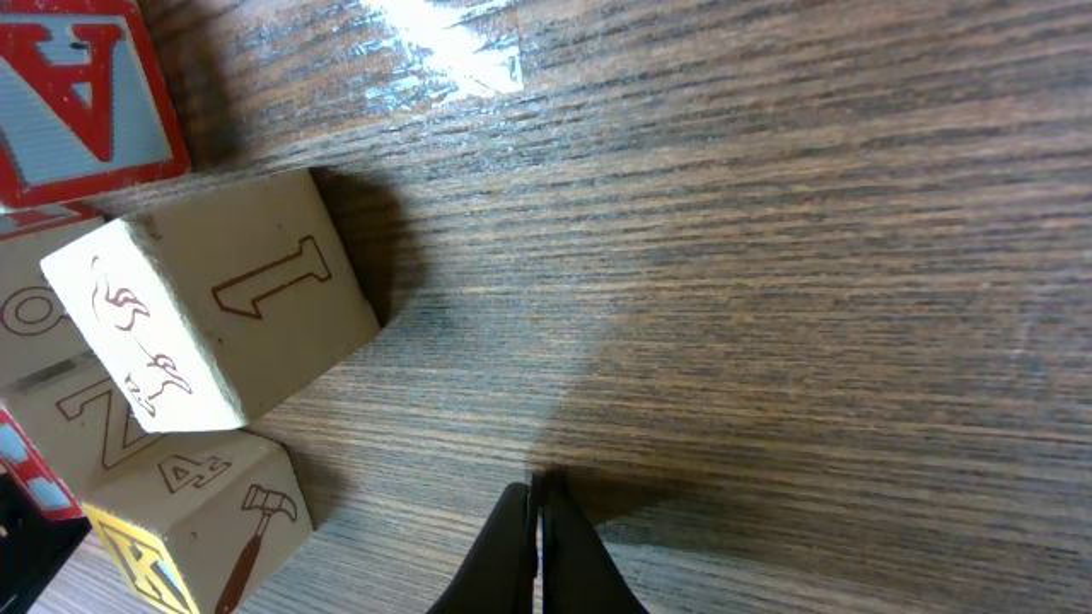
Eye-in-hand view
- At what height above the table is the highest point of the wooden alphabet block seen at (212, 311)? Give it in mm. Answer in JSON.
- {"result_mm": 30}
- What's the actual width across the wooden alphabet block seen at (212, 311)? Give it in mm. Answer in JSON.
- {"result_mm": 38}
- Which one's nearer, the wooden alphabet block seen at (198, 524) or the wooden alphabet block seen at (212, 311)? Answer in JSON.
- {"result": "wooden alphabet block seen at (212, 311)"}
